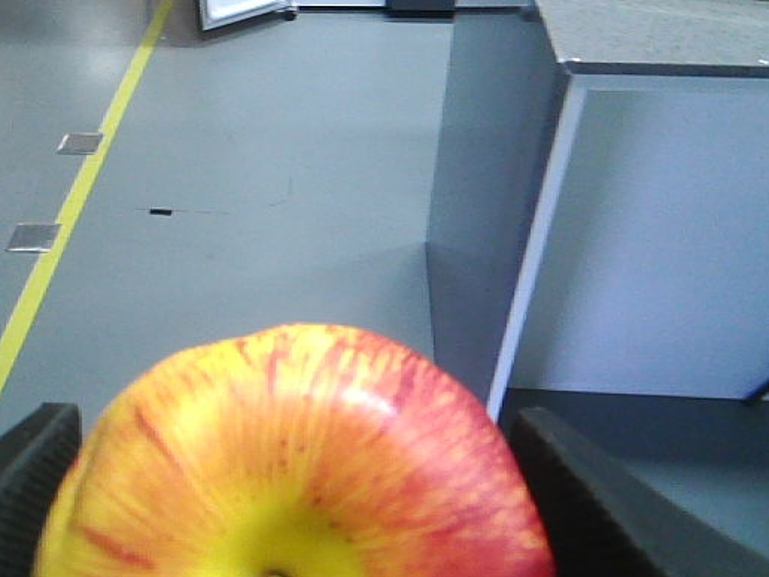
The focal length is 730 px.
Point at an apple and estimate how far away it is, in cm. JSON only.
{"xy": [292, 492], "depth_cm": 8.9}
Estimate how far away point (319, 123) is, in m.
2.33
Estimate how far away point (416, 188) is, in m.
2.08
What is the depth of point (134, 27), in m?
2.85
